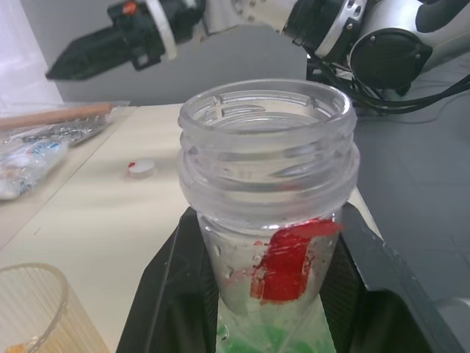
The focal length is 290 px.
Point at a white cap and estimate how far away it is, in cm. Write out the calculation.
Position in the image: (142, 168)
Edge pixels: (128, 168), (154, 168)
Size in pixels = 154 - 128 = 26 px
Real size ≈ 3.5 cm
Depth = focal length · real size / size in pixels = 290 · 3.5 / 26 = 39.0 cm
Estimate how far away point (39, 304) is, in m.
0.16
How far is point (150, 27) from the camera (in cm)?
25.5
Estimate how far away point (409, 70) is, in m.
0.25
